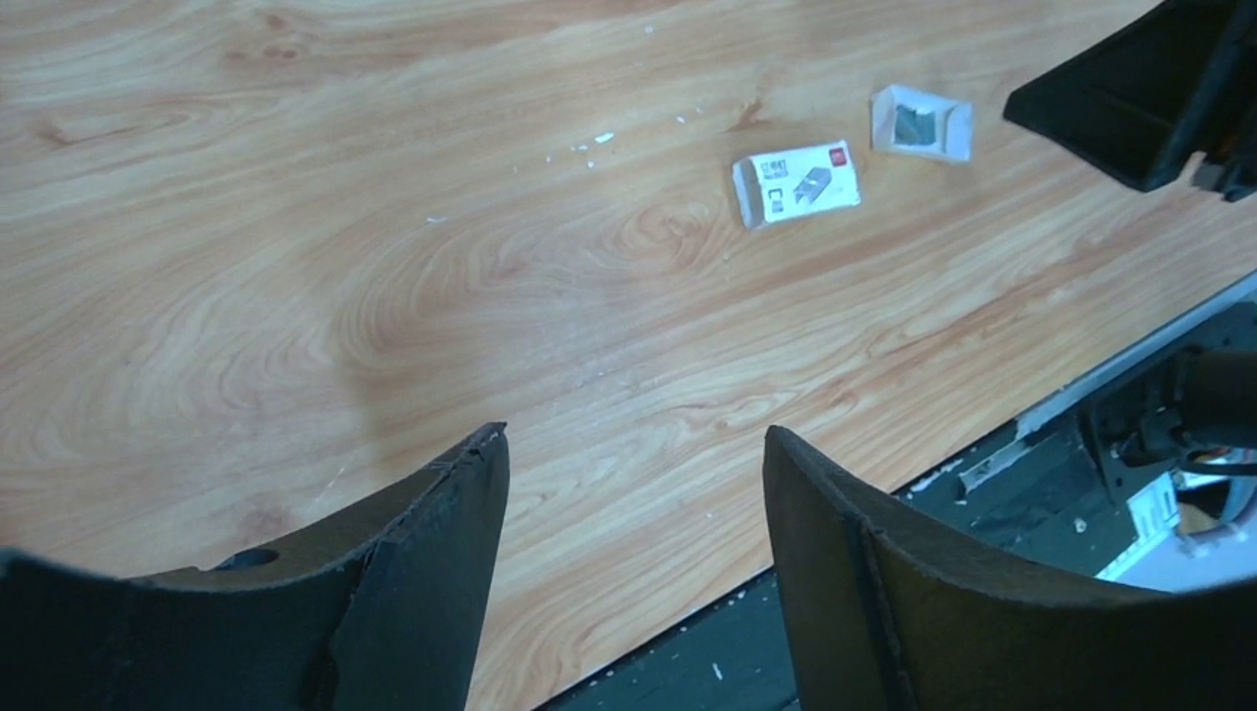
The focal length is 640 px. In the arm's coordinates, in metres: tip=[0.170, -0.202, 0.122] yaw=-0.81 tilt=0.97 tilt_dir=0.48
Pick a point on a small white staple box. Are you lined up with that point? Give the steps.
Small white staple box: at (792, 184)
Where the gripper would land if lowered vertically: (525, 409)
Error right in the image ≈ 0.114 m
Error up in the image ≈ 0.100 m
Image right, in the arm's axes = (cos(yaw), sin(yaw)) = (cos(-0.81), sin(-0.81)) = (0.689, -0.724)
Image up, in the arm's axes = (-sin(yaw), cos(yaw)) = (0.724, 0.689)
Move = error right × image right + error up × image up = 0.114 × (0.689, -0.724) + 0.100 × (0.724, 0.689) = (0.151, -0.014) m
Target = tip + move = (0.170, -0.202) + (0.151, -0.014) = (0.321, -0.216) m
Distance to move = √(0.151² + (-0.014)²) = 0.152 m
Lined up (within 0.02 m)? 0.152 ≥ 0.02, so no
